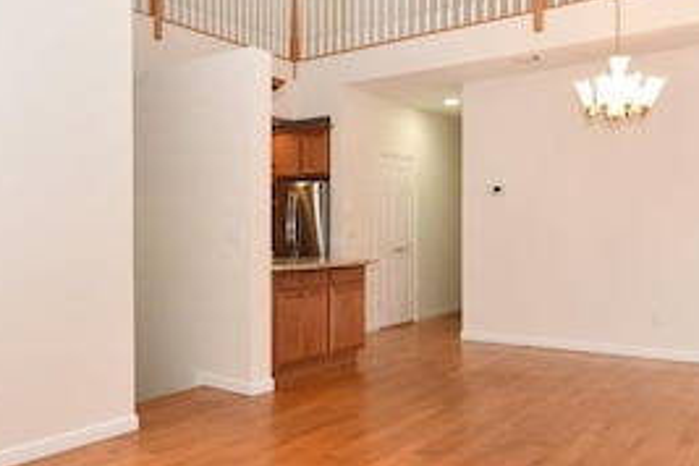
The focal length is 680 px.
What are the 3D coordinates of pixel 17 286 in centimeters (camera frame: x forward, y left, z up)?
(318, 170, -27)

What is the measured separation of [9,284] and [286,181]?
519cm

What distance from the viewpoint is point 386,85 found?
779cm

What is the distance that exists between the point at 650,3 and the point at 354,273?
10.7ft

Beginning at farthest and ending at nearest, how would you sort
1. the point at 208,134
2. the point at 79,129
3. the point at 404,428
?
the point at 208,134, the point at 404,428, the point at 79,129

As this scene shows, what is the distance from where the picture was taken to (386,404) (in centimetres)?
481

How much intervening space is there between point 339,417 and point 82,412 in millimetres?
1654

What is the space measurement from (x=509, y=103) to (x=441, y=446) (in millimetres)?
4578

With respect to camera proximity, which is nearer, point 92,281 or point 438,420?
point 92,281

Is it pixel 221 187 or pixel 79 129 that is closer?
pixel 79 129

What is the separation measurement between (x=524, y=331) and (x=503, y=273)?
634 millimetres

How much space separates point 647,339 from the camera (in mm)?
6932

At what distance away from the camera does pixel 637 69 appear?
711 centimetres

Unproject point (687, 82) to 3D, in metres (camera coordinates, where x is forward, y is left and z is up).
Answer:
(6.77, -2.92, 1.33)

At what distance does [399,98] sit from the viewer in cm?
858

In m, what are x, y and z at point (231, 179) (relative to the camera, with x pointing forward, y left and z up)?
(4.91, 0.90, 0.39)

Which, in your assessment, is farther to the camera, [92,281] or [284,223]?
[284,223]

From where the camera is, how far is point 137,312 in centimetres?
550

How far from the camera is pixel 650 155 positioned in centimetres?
693

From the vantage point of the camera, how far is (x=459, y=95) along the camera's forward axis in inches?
330

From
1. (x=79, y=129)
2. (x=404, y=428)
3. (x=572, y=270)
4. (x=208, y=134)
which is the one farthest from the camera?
(x=572, y=270)

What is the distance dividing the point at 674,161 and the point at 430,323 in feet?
11.3

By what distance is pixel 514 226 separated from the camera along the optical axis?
298 inches
